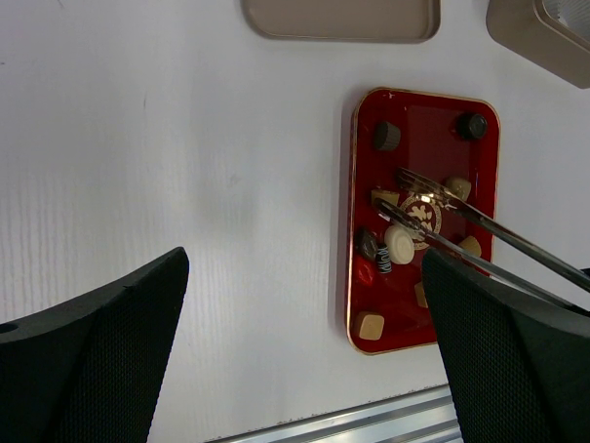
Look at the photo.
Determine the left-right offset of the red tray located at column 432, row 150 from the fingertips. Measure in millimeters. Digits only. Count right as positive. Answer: 122
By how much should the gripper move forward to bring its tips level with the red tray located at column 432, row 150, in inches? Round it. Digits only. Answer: 8
